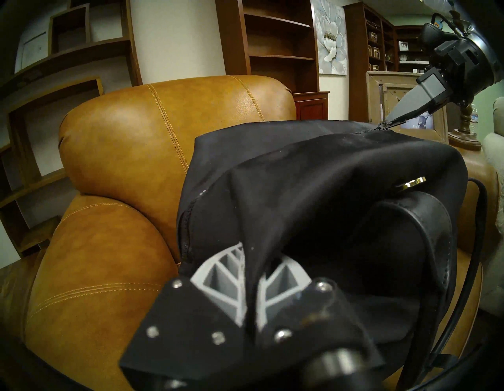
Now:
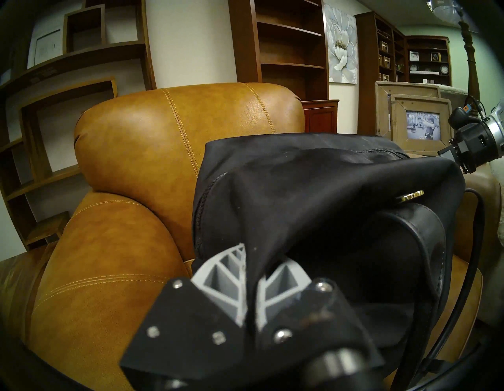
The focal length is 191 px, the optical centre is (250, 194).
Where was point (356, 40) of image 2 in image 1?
[345, 31]
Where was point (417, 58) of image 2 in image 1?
[407, 48]
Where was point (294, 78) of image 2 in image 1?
[283, 70]
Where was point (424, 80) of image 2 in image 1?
[414, 69]
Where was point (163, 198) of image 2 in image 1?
[152, 199]
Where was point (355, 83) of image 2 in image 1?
[345, 74]
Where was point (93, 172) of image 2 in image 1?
[78, 175]
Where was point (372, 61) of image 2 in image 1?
[361, 52]
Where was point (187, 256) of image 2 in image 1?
[178, 259]
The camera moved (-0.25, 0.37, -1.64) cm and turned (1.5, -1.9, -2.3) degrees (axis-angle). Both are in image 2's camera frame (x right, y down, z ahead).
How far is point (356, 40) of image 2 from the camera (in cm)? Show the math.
Match in image 1: (345, 31)
Lens distortion: too large to triangulate
Estimated depth ≈ 237.2 cm
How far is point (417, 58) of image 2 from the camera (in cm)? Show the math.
Match in image 1: (407, 48)
Lens distortion: too large to triangulate
Estimated depth ≈ 279.3 cm
